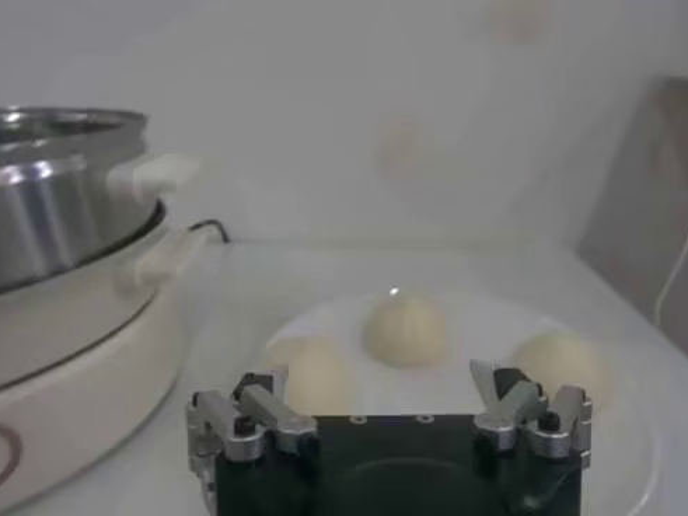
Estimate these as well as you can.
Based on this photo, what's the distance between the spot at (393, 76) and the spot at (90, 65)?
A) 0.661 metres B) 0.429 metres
B
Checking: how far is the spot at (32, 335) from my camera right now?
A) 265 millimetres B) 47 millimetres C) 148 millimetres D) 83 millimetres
A
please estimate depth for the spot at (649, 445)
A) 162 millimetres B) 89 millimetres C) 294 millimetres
C
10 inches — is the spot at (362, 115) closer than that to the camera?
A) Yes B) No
B
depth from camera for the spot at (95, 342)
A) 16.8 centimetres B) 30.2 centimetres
B
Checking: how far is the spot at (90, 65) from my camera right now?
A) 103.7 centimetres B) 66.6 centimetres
B
